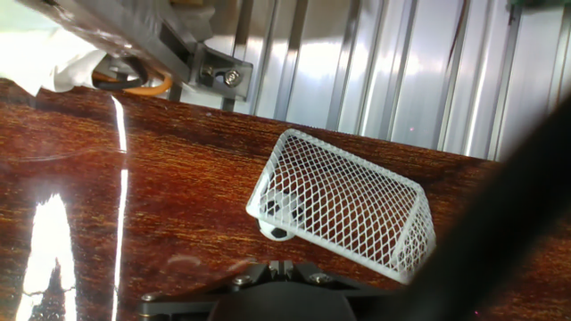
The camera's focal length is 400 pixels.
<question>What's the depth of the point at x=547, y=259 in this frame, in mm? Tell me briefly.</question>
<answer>In camera coordinates, the point at x=547, y=259 has a depth of 301 mm.</answer>
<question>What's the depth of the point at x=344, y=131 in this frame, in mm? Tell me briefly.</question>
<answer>In camera coordinates, the point at x=344, y=131 has a depth of 301 mm.</answer>
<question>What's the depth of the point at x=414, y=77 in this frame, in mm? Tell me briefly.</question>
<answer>In camera coordinates, the point at x=414, y=77 has a depth of 303 mm.</answer>
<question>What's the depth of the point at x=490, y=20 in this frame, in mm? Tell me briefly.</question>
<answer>In camera coordinates, the point at x=490, y=20 has a depth of 306 mm.</answer>
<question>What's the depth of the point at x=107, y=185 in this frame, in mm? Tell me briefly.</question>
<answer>In camera coordinates, the point at x=107, y=185 has a depth of 293 mm.</answer>
